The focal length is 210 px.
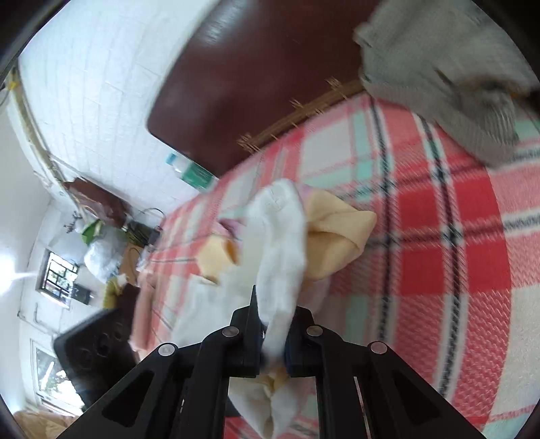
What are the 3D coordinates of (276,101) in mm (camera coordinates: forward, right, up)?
(292, 9, 223)

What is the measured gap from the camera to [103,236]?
3.452 feet

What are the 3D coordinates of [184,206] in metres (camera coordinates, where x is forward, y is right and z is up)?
(0.710, -0.318, 0.108)

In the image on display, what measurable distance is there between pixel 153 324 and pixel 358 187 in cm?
59.9

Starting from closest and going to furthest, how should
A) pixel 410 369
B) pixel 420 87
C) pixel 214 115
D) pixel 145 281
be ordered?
1. pixel 410 369
2. pixel 420 87
3. pixel 214 115
4. pixel 145 281

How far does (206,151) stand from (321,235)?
16.55 inches

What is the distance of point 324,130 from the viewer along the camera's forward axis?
0.810 feet

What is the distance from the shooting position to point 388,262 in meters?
0.129

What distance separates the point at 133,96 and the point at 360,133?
1.549 ft

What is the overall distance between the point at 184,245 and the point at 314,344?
48.1 cm

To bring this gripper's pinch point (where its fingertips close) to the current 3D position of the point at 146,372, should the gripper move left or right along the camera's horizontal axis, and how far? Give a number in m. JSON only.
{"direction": "left", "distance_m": 0.046}

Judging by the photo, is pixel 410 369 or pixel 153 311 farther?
pixel 153 311

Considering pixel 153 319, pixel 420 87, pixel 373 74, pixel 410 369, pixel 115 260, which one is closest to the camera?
pixel 410 369

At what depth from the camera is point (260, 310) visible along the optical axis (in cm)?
9.2

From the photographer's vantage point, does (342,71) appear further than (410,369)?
Yes

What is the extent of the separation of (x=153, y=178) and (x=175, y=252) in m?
0.315

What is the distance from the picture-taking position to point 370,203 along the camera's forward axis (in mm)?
158

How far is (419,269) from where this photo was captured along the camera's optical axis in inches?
4.31

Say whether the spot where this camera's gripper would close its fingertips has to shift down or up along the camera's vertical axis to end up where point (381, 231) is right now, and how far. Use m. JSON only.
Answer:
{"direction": "up", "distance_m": 0.040}

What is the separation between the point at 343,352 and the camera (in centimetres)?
6.5

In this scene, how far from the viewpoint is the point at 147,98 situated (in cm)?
32.1

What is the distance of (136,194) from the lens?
80.2 centimetres

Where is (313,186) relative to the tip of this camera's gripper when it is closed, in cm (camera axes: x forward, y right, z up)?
(9.1, 4.5, 9.1)

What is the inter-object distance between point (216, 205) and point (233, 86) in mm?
245

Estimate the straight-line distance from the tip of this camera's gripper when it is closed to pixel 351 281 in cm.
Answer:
6.2

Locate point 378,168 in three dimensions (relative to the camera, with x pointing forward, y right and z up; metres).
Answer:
(0.164, 0.097, 0.062)
